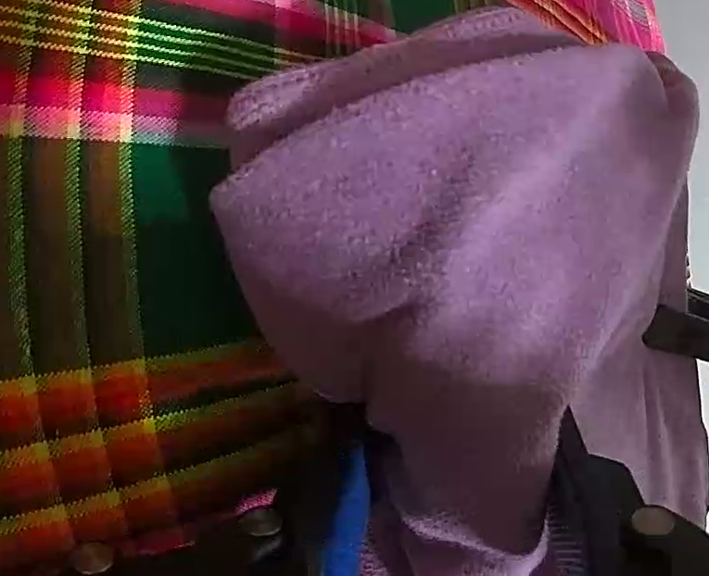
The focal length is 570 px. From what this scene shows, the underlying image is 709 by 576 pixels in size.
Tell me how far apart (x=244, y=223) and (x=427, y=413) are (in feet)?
0.16

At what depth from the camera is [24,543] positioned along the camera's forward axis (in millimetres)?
77

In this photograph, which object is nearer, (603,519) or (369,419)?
(603,519)

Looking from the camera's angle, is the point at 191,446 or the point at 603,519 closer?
the point at 603,519

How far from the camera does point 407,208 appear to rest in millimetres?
103

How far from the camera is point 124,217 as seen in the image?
0.316ft

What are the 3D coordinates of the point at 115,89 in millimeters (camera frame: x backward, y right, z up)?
(-94, -45, 35)

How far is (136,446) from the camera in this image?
95mm

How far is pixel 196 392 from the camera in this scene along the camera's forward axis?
10.6 centimetres

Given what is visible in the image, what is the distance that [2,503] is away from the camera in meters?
0.07

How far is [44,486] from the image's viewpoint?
0.266 ft

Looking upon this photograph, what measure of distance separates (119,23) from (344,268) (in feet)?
0.21

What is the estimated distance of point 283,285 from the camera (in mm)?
102

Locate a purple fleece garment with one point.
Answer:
(463, 281)

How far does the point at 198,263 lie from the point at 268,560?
0.184ft

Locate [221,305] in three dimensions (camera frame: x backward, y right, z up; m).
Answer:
(-0.111, -0.026, -0.003)

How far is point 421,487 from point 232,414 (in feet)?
0.14
